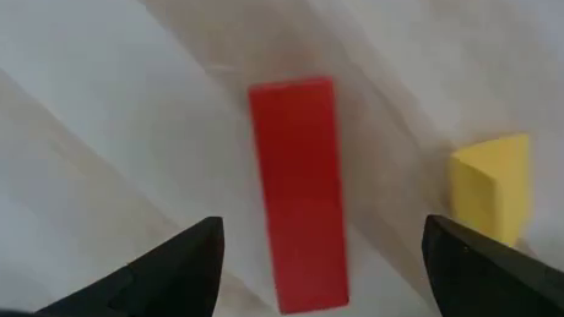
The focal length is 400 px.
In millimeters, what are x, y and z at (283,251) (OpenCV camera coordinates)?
(1, 31, 131)

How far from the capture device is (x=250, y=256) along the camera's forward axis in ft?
0.473

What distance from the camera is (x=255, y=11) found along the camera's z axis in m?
0.121

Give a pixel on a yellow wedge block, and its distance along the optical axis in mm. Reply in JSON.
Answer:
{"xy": [494, 184], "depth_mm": 125}

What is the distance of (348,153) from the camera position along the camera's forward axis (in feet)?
0.446

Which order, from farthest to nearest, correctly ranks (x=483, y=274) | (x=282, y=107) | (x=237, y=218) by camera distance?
(x=237, y=218) → (x=282, y=107) → (x=483, y=274)

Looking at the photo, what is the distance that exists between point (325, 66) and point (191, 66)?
1.65 inches

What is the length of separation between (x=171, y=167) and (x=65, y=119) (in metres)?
0.035

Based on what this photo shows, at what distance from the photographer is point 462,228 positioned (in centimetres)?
9.7

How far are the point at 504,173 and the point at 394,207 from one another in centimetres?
3.8

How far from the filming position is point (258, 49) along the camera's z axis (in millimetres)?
124

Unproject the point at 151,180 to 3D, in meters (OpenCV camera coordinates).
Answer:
(-0.043, 0.007, 0.133)

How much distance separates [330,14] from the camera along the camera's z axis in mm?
123

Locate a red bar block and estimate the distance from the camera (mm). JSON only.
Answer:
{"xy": [298, 193], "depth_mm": 125}

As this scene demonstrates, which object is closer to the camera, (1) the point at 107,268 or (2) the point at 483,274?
(2) the point at 483,274

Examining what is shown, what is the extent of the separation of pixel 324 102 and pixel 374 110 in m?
0.024

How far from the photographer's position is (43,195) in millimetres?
132

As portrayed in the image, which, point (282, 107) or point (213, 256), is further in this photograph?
point (282, 107)

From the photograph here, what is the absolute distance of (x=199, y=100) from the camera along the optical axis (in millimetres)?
127
